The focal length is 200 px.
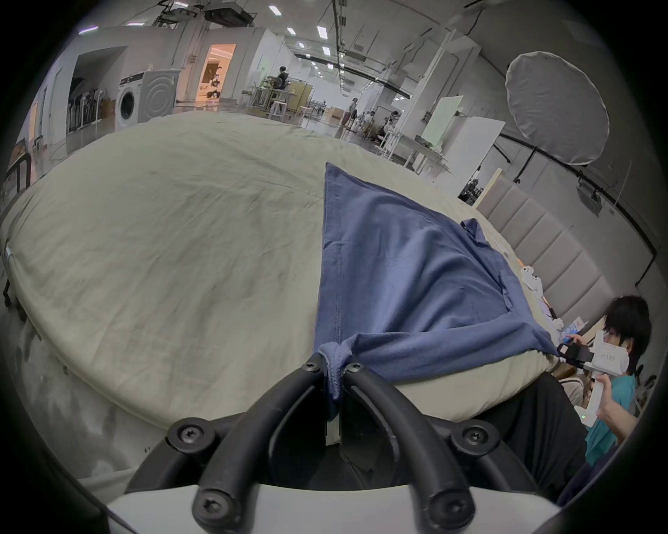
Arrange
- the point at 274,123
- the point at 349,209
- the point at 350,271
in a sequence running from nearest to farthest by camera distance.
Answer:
the point at 350,271 < the point at 349,209 < the point at 274,123

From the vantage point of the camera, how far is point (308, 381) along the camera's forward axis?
0.251 ft

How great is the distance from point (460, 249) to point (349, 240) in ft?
0.955

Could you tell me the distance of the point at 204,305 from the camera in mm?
126

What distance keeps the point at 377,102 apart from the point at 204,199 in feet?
25.594

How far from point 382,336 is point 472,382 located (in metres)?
0.134

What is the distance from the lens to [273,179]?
0.294 m

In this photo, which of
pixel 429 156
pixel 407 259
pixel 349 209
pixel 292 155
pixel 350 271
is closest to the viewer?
pixel 350 271

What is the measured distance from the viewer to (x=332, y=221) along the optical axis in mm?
259

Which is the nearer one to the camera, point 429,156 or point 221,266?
point 221,266

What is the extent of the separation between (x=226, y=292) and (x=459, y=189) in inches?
129.86

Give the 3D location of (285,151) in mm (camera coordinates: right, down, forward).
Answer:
(-120, -284, 423)

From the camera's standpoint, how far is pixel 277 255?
0.189 meters

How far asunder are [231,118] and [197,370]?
3.028 ft

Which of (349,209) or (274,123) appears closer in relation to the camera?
(349,209)

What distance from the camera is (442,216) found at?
0.463m

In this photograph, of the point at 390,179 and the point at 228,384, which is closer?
the point at 228,384

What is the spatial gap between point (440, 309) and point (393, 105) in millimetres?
7928

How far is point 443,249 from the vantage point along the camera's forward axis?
0.323m

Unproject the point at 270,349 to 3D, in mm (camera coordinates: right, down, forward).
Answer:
(-44, 57, 125)

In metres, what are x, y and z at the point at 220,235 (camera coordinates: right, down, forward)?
(-0.116, -0.033, 0.178)

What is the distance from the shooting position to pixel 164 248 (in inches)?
5.50

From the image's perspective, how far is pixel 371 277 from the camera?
212 millimetres
